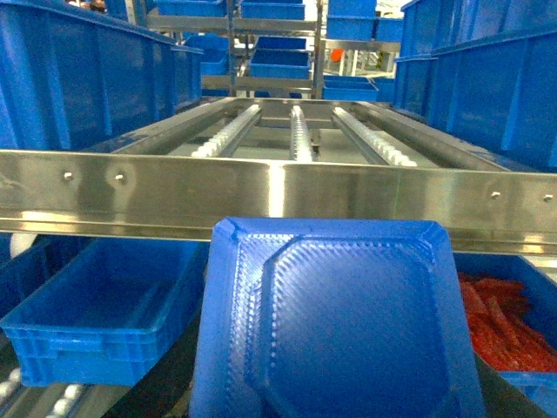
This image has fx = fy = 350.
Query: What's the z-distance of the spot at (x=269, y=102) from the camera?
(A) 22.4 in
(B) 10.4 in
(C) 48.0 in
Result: C
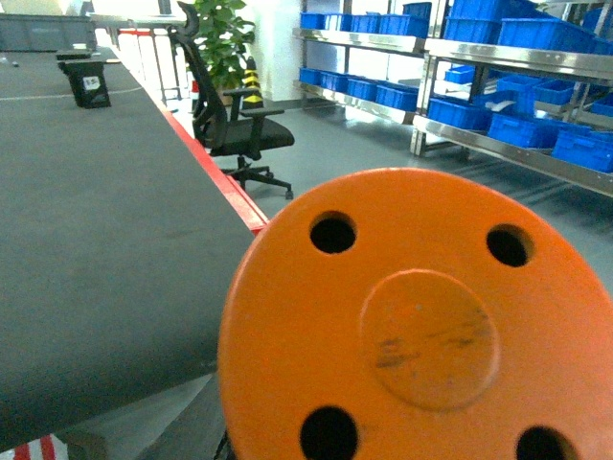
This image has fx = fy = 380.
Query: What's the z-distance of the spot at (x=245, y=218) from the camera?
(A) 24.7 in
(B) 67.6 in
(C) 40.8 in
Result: A
